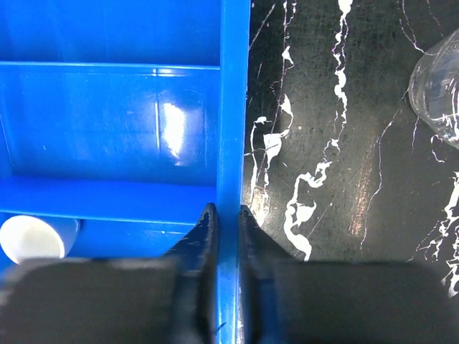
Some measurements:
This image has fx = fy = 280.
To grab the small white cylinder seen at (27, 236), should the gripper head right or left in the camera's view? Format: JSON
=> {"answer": "left"}
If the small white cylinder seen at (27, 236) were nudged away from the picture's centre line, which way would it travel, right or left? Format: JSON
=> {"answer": "left"}
